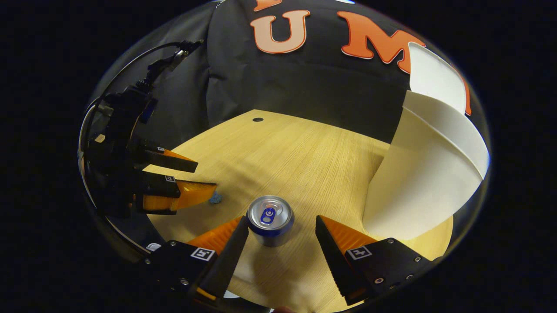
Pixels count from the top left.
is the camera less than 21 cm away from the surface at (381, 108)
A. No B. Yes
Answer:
A.
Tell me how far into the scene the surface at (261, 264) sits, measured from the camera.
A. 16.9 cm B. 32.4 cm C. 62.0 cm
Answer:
A.
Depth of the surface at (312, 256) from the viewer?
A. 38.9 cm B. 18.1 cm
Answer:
B.
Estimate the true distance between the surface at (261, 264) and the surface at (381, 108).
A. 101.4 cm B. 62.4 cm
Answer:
B.
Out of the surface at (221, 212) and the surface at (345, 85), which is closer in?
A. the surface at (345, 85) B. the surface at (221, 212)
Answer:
B.
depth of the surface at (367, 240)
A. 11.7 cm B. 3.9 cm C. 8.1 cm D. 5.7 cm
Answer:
C.
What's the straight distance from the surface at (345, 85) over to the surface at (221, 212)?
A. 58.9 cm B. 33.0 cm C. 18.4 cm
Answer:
A.
